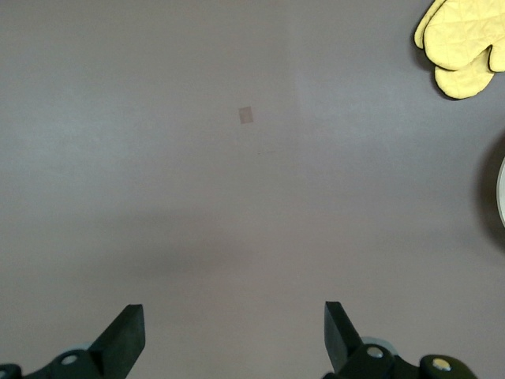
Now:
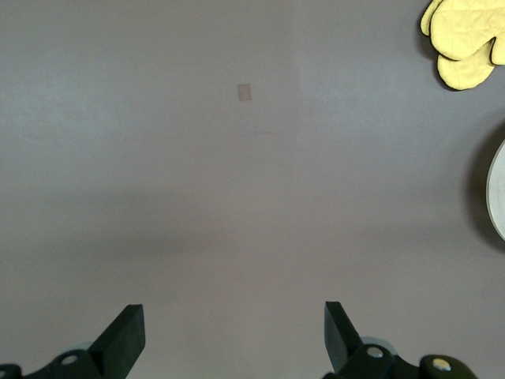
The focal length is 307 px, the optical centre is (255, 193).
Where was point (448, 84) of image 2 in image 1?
[448, 94]
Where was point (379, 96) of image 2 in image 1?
[378, 110]
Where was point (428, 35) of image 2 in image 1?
[422, 48]
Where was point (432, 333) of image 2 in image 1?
[453, 348]
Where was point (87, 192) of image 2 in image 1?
[102, 217]
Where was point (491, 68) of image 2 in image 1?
[491, 75]
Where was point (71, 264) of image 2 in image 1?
[89, 287]
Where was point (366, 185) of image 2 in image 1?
[372, 199]
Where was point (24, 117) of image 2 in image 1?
[43, 150]
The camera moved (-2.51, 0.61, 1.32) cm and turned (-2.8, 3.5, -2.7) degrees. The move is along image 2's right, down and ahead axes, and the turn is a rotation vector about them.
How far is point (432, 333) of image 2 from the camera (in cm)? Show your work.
In image 1: (453, 348)
Lens distortion: small
Without the rotation = (453, 348) rotated by (2.8, -3.5, 2.7) degrees = (417, 333)
Shift in x = 417 − 432 = -15 px
Pixels from centre = 417 − 255 = 162 px
Depth = (focal length × move right − pixels from centre × move ahead) / shift = (307 × (-2.51) − 162 × 1.32) / (-15) = (-770.57 − 213.84) / (-15) = -984.41 / (-15) = 65.6 cm
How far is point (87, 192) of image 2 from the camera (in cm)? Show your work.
In image 1: (102, 217)
Lens distortion: small
Without the rotation = (102, 217) rotated by (2.8, -3.5, 2.7) degrees = (78, 195)
Shift in x = 78 − 87 = -9 px, too small to triangulate
Depth ≈ 58.1 cm
